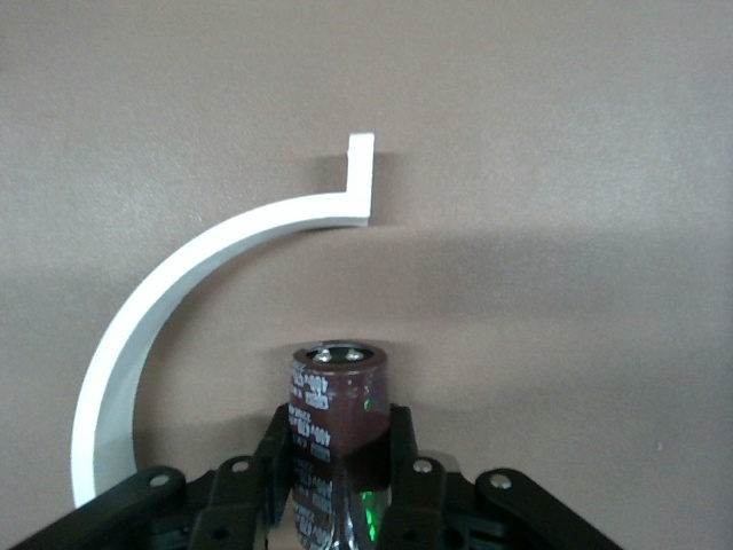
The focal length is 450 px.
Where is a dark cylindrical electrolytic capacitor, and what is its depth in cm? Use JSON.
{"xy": [339, 400], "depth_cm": 12.8}
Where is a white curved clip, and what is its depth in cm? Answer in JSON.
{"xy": [103, 452], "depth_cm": 13.5}
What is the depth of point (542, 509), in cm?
9.9
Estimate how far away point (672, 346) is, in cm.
16.5
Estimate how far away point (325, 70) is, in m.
0.15
